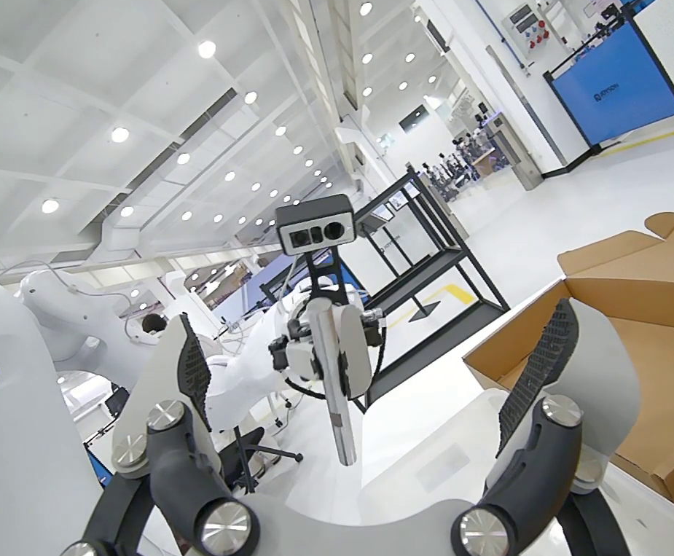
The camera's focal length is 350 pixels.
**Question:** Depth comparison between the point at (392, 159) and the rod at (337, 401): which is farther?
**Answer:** The point at (392, 159)

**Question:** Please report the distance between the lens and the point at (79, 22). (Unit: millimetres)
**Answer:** 3110 millimetres

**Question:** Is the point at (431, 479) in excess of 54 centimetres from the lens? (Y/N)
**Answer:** N

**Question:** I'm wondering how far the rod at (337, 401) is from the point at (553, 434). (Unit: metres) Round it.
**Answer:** 0.18 metres

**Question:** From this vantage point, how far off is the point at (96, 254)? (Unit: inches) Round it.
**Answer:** 200 inches

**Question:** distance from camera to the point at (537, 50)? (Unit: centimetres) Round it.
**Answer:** 351 centimetres

